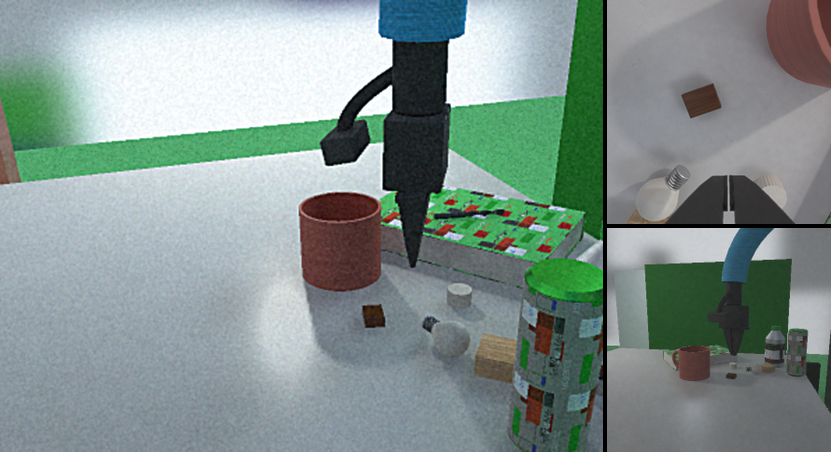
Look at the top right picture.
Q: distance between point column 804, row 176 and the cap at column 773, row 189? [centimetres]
3.3 centimetres
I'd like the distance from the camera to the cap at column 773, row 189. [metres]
0.158 metres
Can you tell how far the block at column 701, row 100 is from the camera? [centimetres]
14.9 centimetres
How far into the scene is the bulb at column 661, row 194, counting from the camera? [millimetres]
151 millimetres
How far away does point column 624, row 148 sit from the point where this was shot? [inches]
6.8 inches
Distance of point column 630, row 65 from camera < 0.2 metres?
yep
